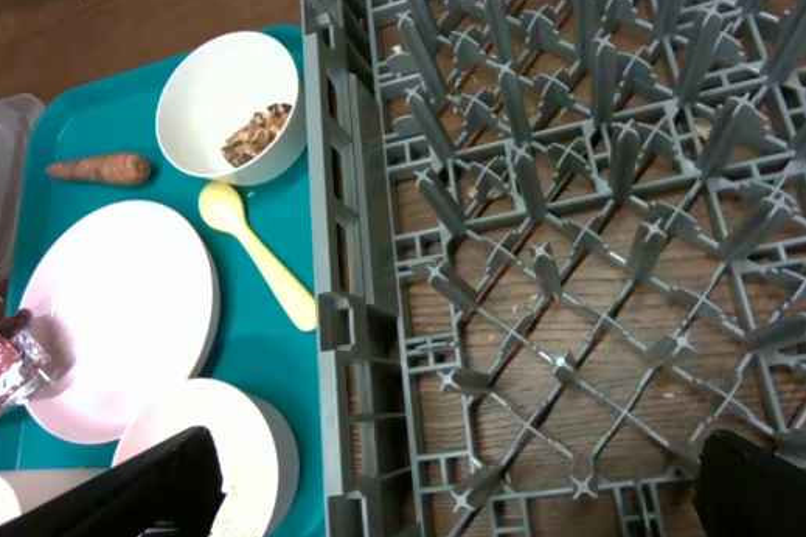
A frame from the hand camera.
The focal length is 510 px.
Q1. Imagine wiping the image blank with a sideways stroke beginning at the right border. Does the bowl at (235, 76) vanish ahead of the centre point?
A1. no

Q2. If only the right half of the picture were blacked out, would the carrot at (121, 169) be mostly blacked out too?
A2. no

